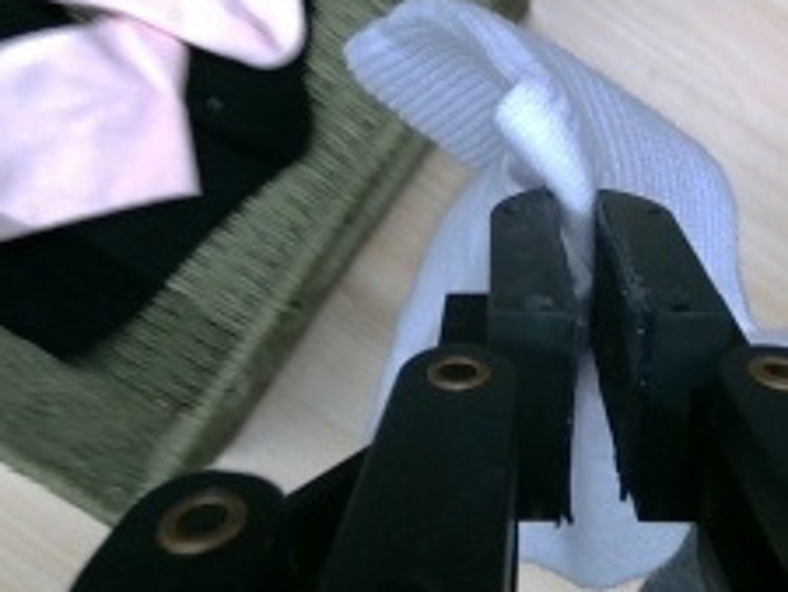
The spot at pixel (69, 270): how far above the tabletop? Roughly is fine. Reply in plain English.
Its height is 2 centimeters.
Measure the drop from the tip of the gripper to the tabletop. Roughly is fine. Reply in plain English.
I'd estimate 25 centimeters.
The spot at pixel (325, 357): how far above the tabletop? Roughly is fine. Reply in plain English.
It's 0 centimeters up.
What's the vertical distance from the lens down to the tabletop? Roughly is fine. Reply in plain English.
The camera is at 36 centimeters.
